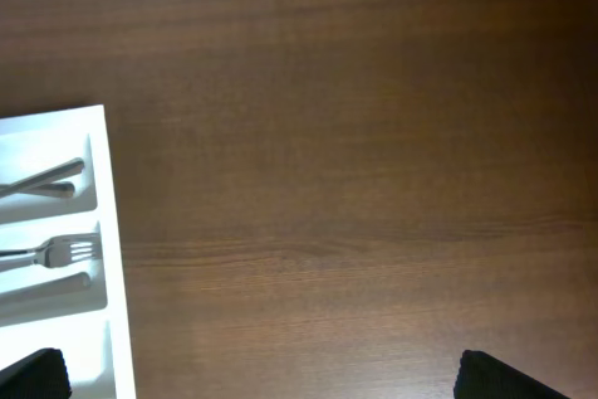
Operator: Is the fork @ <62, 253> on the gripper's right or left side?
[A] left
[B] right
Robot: [A]
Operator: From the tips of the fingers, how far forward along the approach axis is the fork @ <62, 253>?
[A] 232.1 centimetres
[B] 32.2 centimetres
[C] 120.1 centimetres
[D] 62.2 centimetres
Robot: [B]
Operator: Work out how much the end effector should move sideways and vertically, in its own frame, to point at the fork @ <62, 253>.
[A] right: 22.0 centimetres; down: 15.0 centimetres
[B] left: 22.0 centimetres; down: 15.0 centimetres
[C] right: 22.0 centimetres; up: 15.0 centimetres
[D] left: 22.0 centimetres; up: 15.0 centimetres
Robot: [B]
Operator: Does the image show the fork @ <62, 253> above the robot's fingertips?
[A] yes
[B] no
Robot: [A]
